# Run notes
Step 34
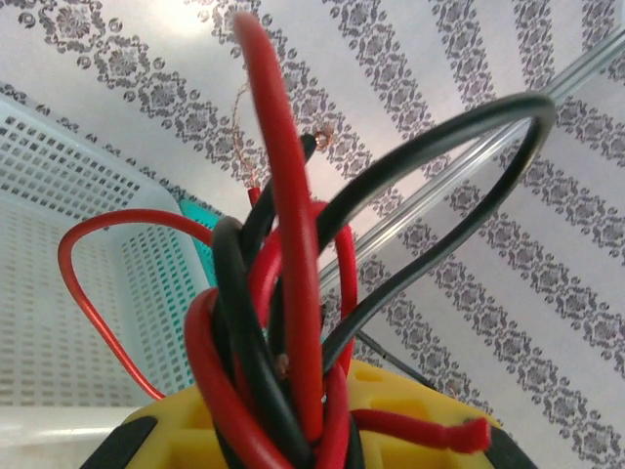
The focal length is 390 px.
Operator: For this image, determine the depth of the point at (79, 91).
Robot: Roughly 44.9cm from the viewpoint.
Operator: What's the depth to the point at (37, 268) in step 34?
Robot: About 40.5cm from the camera.
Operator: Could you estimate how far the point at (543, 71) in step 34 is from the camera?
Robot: Estimated at 78.4cm.
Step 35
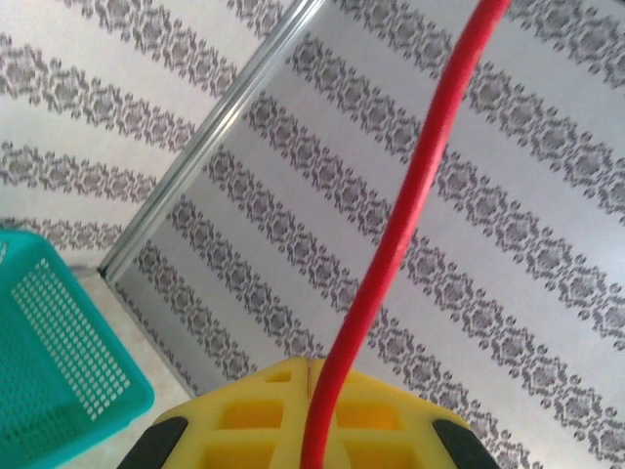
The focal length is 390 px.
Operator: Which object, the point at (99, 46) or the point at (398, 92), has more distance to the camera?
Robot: My answer is the point at (398, 92).
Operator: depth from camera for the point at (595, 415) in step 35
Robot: 55.5cm, roughly.
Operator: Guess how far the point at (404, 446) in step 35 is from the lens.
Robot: It's roughly 5.8cm from the lens.
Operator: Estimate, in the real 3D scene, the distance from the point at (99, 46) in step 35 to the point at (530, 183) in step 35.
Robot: Best guess: 64.9cm.
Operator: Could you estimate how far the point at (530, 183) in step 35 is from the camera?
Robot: Close to 58.3cm.
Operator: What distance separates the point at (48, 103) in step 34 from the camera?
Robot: Close to 44.2cm.
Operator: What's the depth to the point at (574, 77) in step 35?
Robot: It's 55.9cm away.
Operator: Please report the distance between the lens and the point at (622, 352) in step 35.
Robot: It's 54.4cm away.
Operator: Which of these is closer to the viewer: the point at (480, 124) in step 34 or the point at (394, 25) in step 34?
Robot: the point at (480, 124) in step 34
